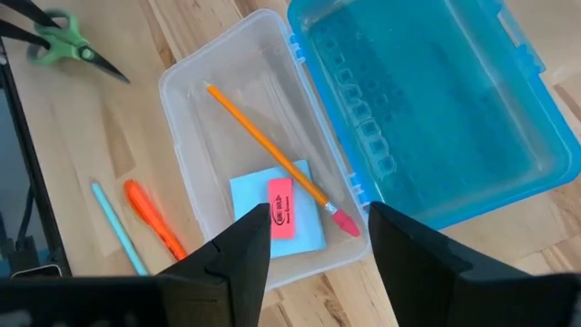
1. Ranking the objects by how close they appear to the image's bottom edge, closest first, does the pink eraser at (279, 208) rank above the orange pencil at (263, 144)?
yes
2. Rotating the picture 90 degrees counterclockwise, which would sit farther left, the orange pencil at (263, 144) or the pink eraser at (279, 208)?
the orange pencil
